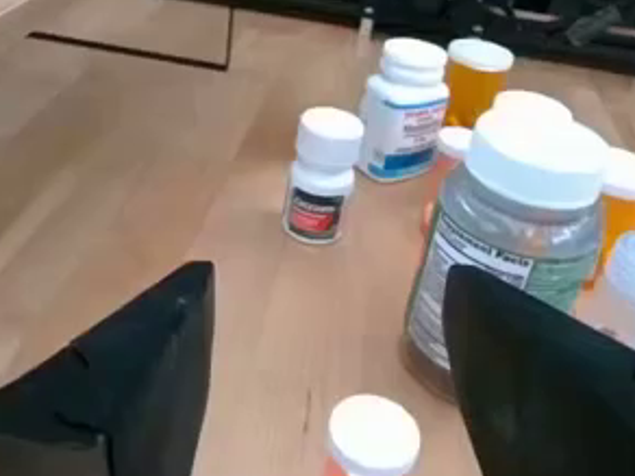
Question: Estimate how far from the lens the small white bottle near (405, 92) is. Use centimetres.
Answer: 42.9

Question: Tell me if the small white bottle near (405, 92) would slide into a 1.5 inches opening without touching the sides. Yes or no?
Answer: No

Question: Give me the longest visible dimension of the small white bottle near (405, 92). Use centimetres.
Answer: 8.9

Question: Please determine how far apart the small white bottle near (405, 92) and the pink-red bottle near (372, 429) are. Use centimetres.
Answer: 26.6

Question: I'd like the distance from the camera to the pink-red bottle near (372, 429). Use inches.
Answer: 7.9

